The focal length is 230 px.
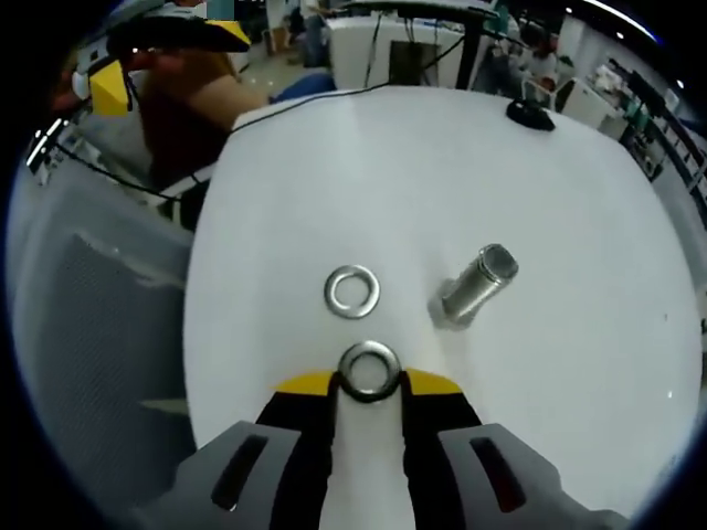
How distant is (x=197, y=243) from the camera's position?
0.576 ft

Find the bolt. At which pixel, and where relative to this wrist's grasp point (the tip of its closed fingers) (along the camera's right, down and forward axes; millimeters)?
(476,284), offset (45, -56, -35)

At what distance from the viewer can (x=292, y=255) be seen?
164 millimetres

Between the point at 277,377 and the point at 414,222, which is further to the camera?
the point at 414,222

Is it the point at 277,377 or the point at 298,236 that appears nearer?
the point at 277,377

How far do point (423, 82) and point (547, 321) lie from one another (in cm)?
206.2

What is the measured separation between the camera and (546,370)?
116mm

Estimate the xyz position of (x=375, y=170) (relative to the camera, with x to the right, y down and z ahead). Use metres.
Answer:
(0.013, -0.089, 0.198)

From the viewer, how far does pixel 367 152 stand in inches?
8.24

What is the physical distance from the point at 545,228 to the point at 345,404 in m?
0.220

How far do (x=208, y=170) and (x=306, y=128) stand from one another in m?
0.337

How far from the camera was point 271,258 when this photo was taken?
0.164 metres

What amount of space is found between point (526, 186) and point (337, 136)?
21.0cm

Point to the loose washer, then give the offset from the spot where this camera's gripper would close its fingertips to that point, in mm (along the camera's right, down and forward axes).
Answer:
(351,290), offset (-10, -48, 25)

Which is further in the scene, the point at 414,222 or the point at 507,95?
the point at 507,95

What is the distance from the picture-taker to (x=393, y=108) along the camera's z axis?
0.252 m

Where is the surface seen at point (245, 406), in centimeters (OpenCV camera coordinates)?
(-7.4, 8.9, 11.9)

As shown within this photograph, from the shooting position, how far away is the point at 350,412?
0.118 m

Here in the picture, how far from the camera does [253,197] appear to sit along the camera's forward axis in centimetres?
19.3
